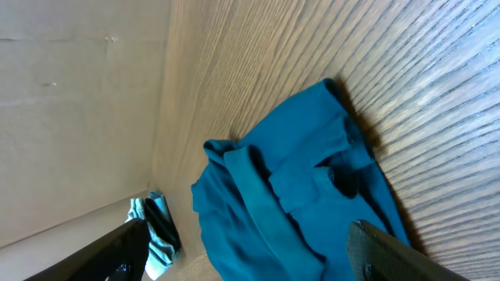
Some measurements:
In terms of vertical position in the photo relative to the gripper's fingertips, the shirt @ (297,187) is further up.
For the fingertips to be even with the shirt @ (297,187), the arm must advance 5.3 inches.
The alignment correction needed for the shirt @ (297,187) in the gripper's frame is 1.9 inches right and 3.0 inches down.
